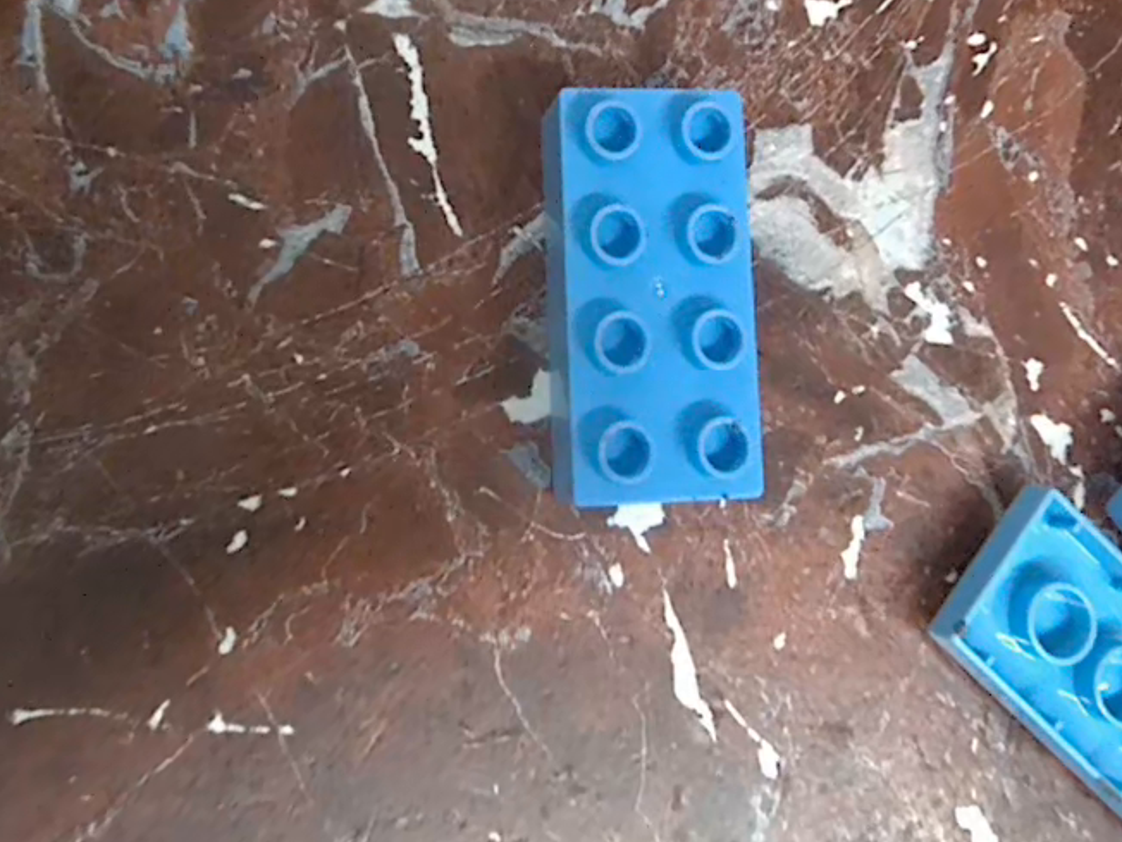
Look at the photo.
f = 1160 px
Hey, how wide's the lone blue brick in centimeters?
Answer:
About 3.4 cm.
